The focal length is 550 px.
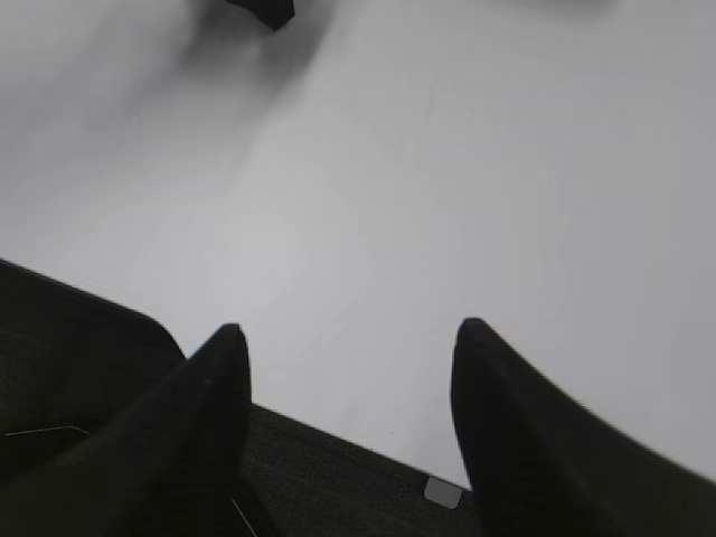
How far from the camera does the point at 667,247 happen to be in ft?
1.179

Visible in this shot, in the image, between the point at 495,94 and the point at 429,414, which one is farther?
the point at 495,94

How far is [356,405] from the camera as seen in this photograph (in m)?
0.313

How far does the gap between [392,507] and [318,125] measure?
776mm

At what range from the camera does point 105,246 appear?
0.344m

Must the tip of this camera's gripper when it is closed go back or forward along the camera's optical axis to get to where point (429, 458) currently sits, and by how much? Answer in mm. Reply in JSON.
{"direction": "forward", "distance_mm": 183}

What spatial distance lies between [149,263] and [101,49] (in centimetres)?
17.5

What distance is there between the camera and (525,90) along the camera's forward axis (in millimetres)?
404

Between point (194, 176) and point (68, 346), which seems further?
point (68, 346)

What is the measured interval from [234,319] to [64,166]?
157 mm

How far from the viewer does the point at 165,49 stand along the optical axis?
404mm

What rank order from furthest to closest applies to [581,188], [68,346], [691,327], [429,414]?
[68,346] > [581,188] > [691,327] > [429,414]

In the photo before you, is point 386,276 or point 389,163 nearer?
point 386,276

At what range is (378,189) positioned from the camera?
368 mm

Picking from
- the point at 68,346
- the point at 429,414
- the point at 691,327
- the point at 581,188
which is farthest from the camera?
the point at 68,346

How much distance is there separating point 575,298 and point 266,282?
0.630 ft

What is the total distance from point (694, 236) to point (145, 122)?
14.77 inches

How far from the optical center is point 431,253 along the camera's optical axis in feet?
1.152

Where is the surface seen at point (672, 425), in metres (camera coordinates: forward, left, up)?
(0.316, -0.179, -0.101)

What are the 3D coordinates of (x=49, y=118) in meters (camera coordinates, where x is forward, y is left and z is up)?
(0.378, 0.212, 0.089)

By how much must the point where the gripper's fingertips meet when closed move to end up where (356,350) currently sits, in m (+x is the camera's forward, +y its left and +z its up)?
(0.204, 0.001, -0.035)

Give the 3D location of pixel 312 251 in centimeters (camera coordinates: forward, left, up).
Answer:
(34.8, 3.0, -0.2)

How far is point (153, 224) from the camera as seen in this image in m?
0.351

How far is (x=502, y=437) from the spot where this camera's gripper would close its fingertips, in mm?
40

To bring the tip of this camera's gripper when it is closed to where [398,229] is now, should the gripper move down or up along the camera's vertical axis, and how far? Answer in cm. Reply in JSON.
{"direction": "up", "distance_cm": 3.7}

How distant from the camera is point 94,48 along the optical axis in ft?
1.318

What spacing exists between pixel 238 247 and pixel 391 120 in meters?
0.140
